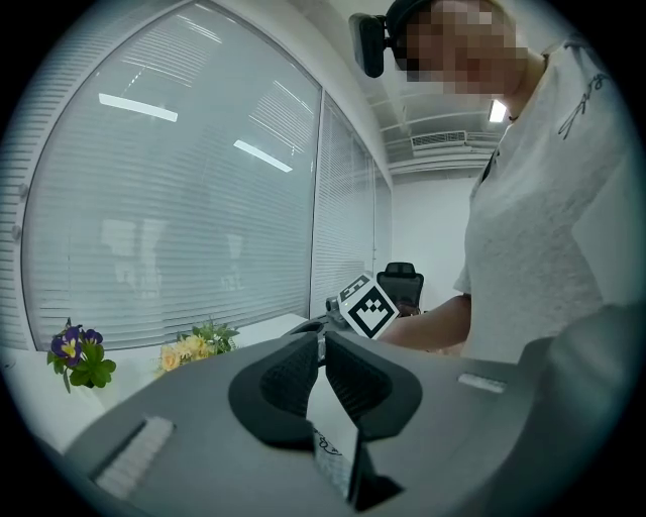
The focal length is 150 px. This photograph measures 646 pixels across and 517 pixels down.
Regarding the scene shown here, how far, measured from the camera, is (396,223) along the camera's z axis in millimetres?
2498

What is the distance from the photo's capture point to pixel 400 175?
251.2 centimetres

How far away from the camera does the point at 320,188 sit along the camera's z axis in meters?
0.848

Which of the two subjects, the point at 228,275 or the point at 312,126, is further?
the point at 312,126

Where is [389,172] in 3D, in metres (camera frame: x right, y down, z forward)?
(1.158, -1.494, 2.346)

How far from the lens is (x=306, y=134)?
0.726 m

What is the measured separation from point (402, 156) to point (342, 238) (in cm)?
245.1

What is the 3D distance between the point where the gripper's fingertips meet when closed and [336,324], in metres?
0.106

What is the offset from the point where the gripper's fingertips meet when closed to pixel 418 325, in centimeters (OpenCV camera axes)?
(15.7, 6.6, 11.6)

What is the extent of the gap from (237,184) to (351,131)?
135.1 centimetres

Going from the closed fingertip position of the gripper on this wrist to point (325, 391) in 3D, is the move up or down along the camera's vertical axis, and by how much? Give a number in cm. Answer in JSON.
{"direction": "down", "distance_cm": 21.4}

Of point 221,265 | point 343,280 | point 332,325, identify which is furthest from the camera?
point 343,280

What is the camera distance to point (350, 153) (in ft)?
3.904

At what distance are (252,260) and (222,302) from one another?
0.614ft

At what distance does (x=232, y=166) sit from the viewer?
44.5 cm

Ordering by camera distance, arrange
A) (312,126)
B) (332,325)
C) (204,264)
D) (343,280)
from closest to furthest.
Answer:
(332,325)
(204,264)
(312,126)
(343,280)

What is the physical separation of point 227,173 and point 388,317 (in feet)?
2.002

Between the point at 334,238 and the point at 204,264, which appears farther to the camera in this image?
the point at 334,238

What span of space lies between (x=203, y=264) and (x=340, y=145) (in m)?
1.226

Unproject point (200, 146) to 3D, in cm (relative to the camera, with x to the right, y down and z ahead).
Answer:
(-39.1, -35.2, 34.1)

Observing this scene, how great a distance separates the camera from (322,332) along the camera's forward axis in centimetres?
20.8

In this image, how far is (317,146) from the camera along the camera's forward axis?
2.628 feet

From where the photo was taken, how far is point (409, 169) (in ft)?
7.163

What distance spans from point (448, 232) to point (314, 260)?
251.6 centimetres

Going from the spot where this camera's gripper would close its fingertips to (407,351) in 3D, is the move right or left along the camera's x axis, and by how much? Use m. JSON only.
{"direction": "right", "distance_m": 0.038}

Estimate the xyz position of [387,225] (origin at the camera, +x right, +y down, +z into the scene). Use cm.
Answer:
(96.0, -47.3, 215.9)

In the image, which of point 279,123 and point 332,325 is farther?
point 279,123
